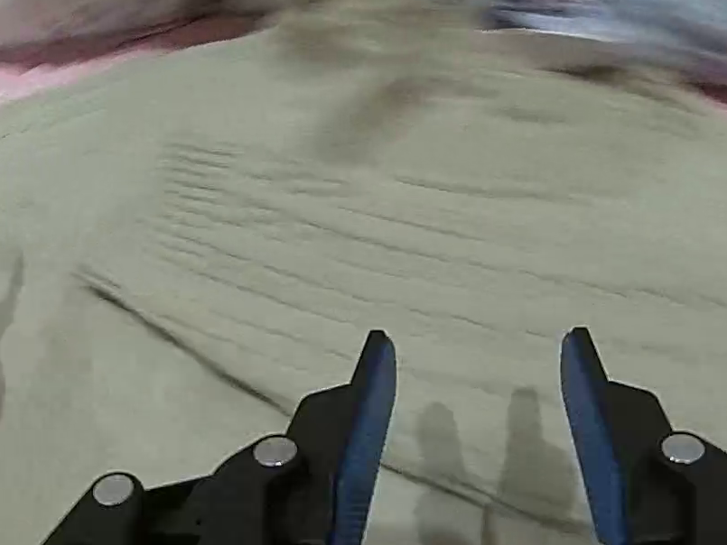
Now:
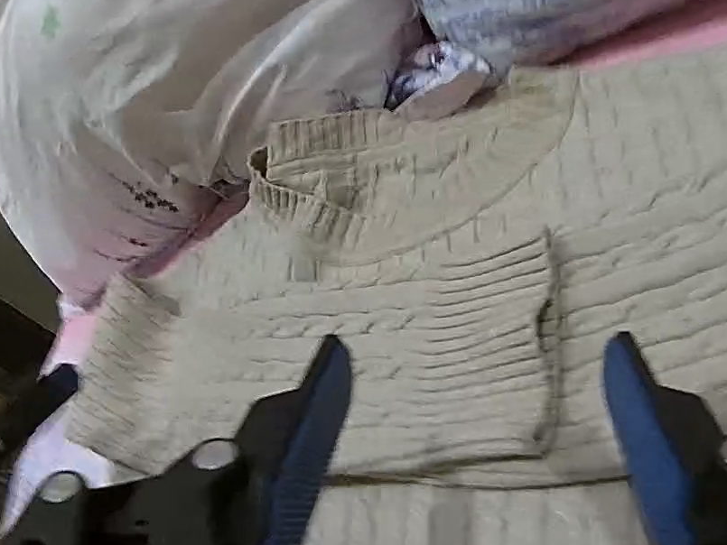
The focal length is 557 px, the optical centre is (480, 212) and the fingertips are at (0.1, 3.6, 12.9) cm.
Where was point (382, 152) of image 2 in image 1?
[467, 68]
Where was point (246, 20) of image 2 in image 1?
out of view
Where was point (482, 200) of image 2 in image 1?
[574, 182]
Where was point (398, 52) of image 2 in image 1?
out of view
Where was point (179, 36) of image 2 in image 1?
out of view
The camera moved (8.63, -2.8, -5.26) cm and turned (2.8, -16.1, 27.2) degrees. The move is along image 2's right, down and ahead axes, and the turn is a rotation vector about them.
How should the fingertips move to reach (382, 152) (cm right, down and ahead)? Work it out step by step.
Match in image 1: (467, 68)
Lens distortion: small
With the camera's turn undone = (467, 68) rotated by (-2.8, 16.1, -27.2) degrees = (560, 79)
Disparity in x = 560 - 382 = 178 px
Pixels from centre = 560 - 480 = 80 px
Depth = (focal length * move right - pixels from centre * move ahead) / disparity = (557 * 8.63 - 80 * (-5.26)) / 178 = (4806.91 - (-420.8)) / 178 = 5227.71 / 178 = 29.4 cm
Right of the camera = (x - centre x) * depth / focal length = (382 - 480) * 29.4 / 557 = -5.2 cm
Down from the camera = (y - centre y) * depth / focal length = (152 - 212) * 29.4 / 557 = -3.2 cm
From the fingertips = (right, down, depth) - fingertips = (-5.2, -3.2, 29.4) - (0.1, 3.6, 12.9) = (-5.3, -6.8, 16.5) cm
Between the fingers? no
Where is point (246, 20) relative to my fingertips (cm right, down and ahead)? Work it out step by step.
Match in image 1: out of view, so can't triangulate
Estimated depth ≈ 28.0 cm
Right of the camera ≈ -13.1 cm
Down from the camera ≈ -10.8 cm
From the fingertips = (right, down, depth) - fingertips = (-13.1, -10.8, 28.0) - (0.1, 3.6, 12.9) = (-13.2, -14.4, 15.1) cm
Between the fingers? no
